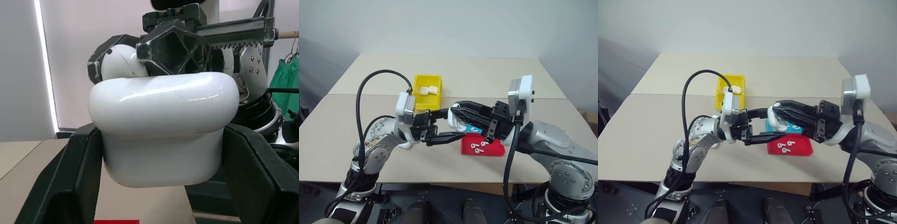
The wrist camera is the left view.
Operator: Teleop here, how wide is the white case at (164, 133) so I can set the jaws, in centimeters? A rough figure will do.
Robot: 4 cm
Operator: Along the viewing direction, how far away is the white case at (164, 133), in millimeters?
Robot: 76 mm
